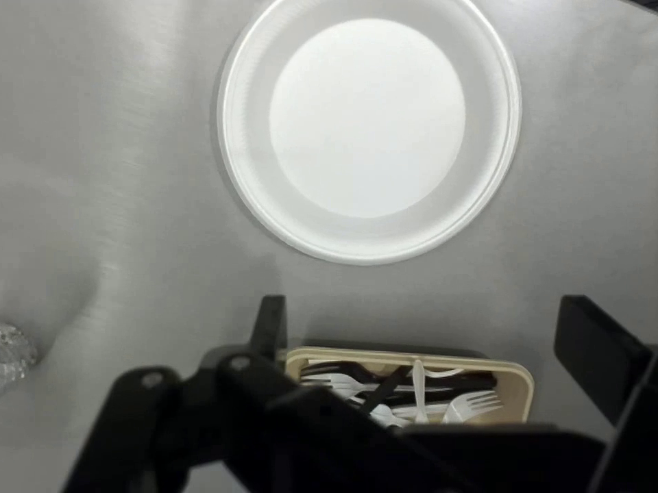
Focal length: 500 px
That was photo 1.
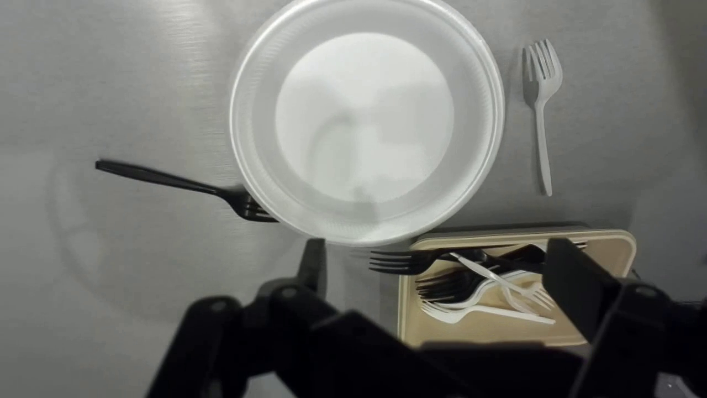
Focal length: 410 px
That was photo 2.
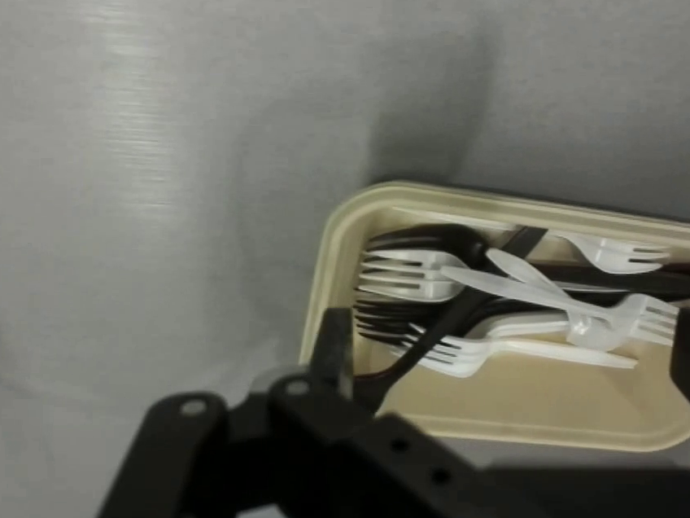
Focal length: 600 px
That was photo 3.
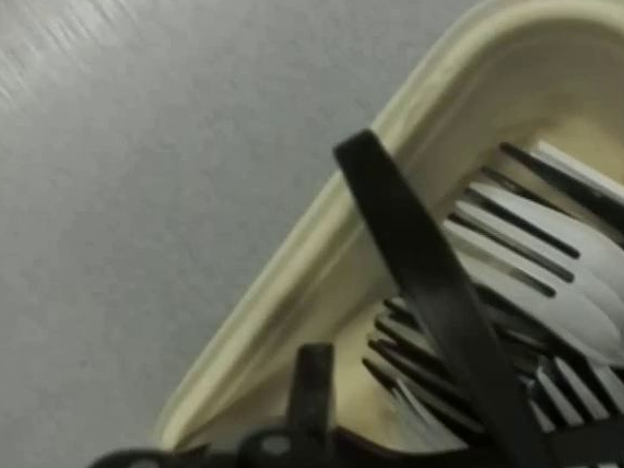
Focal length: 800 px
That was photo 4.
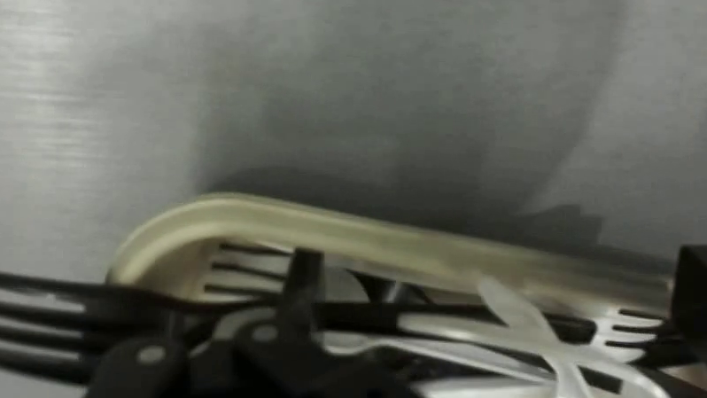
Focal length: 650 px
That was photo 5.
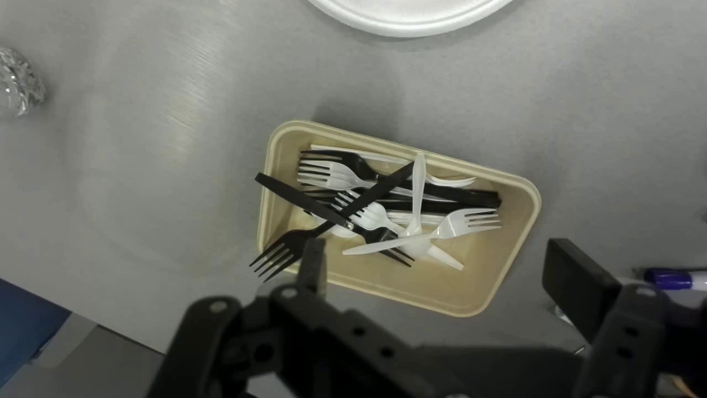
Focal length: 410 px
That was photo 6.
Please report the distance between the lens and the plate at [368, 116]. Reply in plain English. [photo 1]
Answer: Relative to the camera, the plate at [368, 116] sits at a depth of 39.7cm.
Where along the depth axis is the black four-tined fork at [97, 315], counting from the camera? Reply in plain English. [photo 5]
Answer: From the look of it, the black four-tined fork at [97, 315] is 16.5cm from the camera.
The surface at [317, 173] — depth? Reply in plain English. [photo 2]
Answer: The camera is separated from the surface at [317, 173] by 37.1cm.
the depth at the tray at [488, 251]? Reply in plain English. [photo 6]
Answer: The range from the camera to the tray at [488, 251] is 36.8cm.
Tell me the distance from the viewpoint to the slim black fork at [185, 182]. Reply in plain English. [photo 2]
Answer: The z-distance from the camera to the slim black fork at [185, 182] is 37.1cm.
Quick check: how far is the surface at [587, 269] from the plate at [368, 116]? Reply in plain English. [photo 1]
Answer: The 3D distance between the surface at [587, 269] and the plate at [368, 116] comes to 23.4cm.
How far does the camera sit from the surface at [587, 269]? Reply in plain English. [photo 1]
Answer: Measured from the camera, the surface at [587, 269] is 44.1cm away.
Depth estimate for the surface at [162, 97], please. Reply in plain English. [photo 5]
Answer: The depth of the surface at [162, 97] is 16.7cm.
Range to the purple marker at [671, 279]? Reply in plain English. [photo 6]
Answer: Relative to the camera, the purple marker at [671, 279] sits at a depth of 37.1cm.
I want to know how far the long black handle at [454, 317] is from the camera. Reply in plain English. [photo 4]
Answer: The long black handle at [454, 317] has a depth from the camera of 14.1cm.
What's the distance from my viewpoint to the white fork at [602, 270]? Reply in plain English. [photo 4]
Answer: The white fork at [602, 270] has a depth from the camera of 16.8cm.
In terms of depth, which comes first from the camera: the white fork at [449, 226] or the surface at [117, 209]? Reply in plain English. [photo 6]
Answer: Comparing the white fork at [449, 226] and the surface at [117, 209], the smaller distance from the camera belongs to the white fork at [449, 226].
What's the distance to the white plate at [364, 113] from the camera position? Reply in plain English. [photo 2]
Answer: The range from the camera to the white plate at [364, 113] is 34.4cm.
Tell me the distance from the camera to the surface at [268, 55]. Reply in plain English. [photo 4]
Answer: From the look of it, the surface at [268, 55] is 20.3cm from the camera.
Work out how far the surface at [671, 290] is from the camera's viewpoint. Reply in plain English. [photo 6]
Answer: Looking through the camera, the surface at [671, 290] is about 37.8cm away.
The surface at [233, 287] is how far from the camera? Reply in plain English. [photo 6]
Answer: The surface at [233, 287] has a depth from the camera of 47.5cm.
